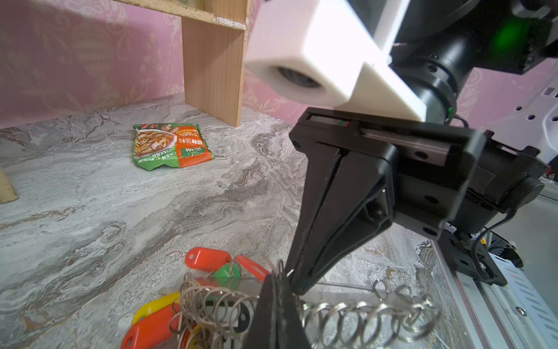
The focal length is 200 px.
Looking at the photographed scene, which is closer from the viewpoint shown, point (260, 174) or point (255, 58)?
point (255, 58)

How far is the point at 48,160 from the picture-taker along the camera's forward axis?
28.6 cm

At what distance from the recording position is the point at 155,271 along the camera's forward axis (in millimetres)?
196

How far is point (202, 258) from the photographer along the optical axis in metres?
0.210

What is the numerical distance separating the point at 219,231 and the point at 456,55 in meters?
0.268

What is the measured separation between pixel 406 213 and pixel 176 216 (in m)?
0.250

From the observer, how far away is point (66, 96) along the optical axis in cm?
41.1

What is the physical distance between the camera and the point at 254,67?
0.070 metres

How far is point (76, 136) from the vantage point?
1.130 feet

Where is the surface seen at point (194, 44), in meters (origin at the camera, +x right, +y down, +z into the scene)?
(-0.203, -0.294, 0.485)

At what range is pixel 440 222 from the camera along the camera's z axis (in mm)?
112

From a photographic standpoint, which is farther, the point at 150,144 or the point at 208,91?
the point at 208,91

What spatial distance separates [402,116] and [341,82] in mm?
59

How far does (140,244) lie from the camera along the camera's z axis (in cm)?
21.4

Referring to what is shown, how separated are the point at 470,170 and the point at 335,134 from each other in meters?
0.063

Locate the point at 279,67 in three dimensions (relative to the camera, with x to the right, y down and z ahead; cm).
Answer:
(0.1, -3.3, 6.7)

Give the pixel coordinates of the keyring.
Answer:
[362,317]

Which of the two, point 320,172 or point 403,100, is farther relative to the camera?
point 320,172
